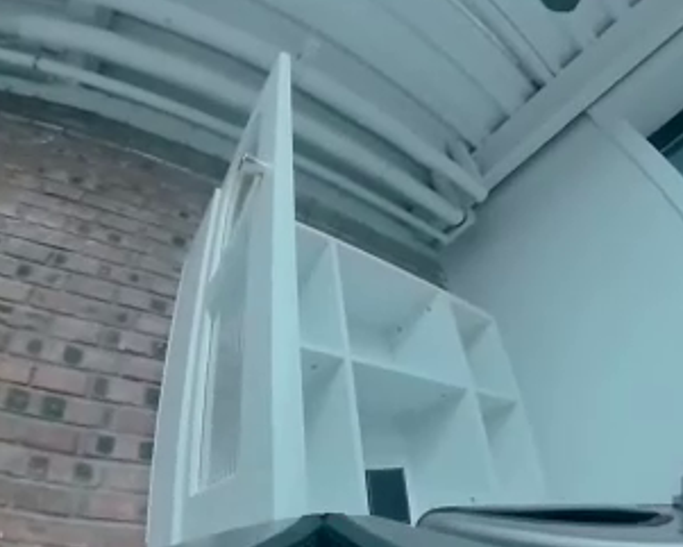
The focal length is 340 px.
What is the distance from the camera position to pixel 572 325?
119.2 centimetres

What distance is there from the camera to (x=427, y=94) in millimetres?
1566

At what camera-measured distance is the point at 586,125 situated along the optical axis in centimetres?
141.5

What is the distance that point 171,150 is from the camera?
1.161 metres

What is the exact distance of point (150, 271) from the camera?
821 millimetres

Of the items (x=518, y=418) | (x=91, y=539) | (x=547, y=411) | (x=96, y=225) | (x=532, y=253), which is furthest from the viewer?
(x=532, y=253)

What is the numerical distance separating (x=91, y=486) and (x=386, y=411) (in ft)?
2.390

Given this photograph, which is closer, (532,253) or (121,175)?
(121,175)

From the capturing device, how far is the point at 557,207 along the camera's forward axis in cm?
143.0

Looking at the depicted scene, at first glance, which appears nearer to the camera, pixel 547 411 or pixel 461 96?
pixel 547 411

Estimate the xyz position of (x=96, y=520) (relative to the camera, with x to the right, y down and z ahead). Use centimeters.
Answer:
(-44.1, 42.4, 41.9)

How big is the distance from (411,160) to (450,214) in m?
0.403

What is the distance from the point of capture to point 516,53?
1.427 meters

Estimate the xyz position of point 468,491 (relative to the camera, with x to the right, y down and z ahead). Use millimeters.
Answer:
(318, 509, 693)

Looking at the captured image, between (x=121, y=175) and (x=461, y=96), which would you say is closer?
(x=121, y=175)

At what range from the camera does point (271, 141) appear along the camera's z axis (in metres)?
0.334

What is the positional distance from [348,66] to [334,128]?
341mm

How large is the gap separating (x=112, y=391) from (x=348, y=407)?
1.599 ft

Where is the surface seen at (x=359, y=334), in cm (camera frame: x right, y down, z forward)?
(5.8, 18.8, 104.8)

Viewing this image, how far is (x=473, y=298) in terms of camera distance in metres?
1.645

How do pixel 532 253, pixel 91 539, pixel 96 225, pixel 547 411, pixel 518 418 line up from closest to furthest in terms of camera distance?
1. pixel 91 539
2. pixel 96 225
3. pixel 518 418
4. pixel 547 411
5. pixel 532 253

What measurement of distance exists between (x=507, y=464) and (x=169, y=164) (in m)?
1.467

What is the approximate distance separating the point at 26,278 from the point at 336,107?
3.490ft
